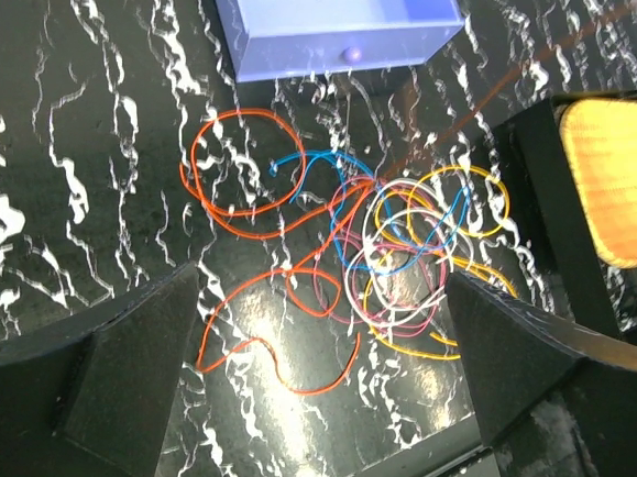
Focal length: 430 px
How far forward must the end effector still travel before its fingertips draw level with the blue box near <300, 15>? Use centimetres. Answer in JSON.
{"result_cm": 37.4}
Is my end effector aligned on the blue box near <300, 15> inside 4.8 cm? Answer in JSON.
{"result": false}
